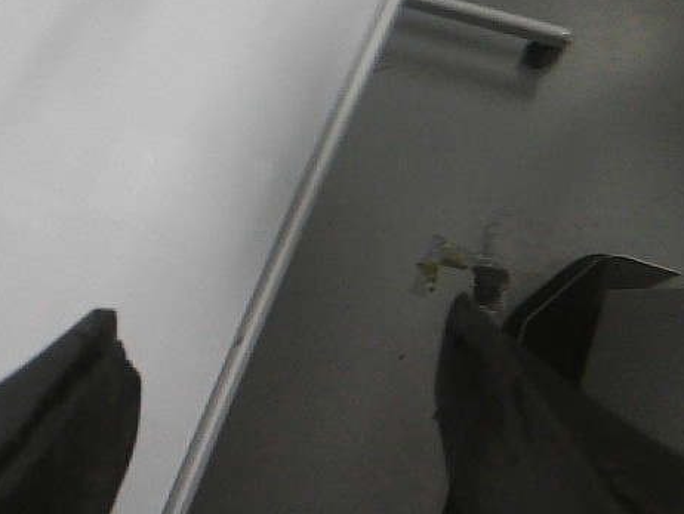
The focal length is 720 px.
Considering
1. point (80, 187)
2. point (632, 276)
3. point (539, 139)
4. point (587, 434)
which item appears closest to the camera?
point (587, 434)

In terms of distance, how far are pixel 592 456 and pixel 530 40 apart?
1232 millimetres

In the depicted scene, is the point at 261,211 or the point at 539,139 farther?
the point at 539,139

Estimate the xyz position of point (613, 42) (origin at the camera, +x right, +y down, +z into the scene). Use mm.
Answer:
(451, -358, 1225)

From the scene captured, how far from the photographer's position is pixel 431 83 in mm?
1225

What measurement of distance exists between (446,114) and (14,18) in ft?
3.17

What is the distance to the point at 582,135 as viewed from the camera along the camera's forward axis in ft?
3.90

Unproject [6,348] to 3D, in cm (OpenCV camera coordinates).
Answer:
(-15.3, 4.2, 32.9)

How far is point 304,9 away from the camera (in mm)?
440

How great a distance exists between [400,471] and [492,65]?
66.7cm

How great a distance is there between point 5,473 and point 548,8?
1313 mm

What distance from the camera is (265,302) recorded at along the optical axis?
45.3 centimetres

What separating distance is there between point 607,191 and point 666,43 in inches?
11.15

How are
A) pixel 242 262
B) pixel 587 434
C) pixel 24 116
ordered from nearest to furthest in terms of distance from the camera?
1. pixel 587 434
2. pixel 24 116
3. pixel 242 262

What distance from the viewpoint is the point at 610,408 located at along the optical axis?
80.5 centimetres

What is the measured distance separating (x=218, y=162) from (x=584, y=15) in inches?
40.31

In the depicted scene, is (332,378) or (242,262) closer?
(242,262)

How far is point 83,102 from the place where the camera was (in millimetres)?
338

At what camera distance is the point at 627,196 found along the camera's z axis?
45.61 inches

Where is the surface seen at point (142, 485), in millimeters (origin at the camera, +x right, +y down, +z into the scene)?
(-109, 123, 402)

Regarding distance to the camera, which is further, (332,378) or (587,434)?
(332,378)

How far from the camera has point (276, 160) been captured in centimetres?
44.3

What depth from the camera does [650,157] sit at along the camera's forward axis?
1.17m
